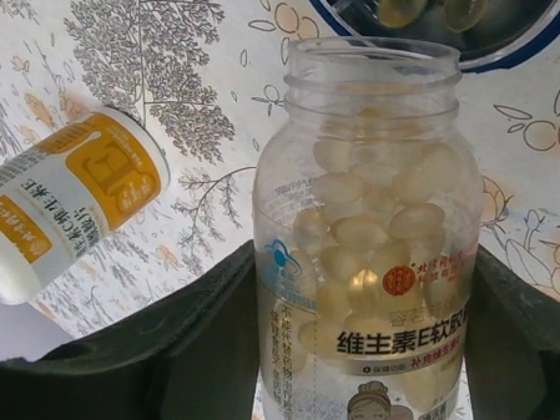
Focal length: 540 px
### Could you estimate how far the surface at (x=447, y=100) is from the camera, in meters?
0.098 metres

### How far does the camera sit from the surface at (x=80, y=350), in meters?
0.076 metres

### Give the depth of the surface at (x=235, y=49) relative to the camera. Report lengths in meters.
0.185 metres

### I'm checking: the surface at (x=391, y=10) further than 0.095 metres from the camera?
yes

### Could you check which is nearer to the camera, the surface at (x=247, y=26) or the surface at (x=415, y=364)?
the surface at (x=415, y=364)

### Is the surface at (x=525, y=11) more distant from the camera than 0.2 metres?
no

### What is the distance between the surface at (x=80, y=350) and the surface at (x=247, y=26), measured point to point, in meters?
0.127 metres

